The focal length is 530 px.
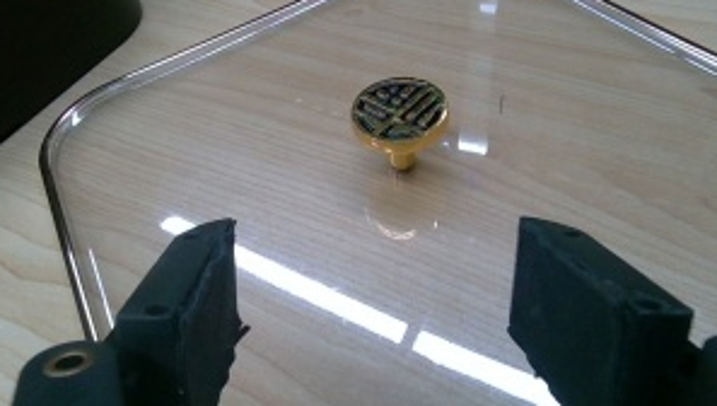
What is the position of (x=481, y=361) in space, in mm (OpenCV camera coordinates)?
(35, 45, 151)

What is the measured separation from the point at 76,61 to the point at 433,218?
7.89 inches

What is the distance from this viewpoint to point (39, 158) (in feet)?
0.74

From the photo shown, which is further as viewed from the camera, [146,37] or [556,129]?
[146,37]

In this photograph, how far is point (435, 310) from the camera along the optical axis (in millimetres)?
163

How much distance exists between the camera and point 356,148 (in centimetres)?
21.1

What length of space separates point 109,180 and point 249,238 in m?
0.07

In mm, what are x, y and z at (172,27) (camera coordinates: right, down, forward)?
(-103, -96, 286)

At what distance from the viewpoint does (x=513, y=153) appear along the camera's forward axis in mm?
200

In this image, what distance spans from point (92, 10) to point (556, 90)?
0.735ft

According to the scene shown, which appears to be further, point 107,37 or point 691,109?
point 107,37

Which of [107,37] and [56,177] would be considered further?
[107,37]

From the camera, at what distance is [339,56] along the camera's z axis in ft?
0.82

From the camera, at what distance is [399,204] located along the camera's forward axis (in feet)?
0.62

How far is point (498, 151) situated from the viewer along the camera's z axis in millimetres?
201

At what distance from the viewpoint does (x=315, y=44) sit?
0.847ft

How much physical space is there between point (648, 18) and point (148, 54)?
241mm

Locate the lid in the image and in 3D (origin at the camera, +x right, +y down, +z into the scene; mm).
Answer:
(602,146), at (89, -21, 197)
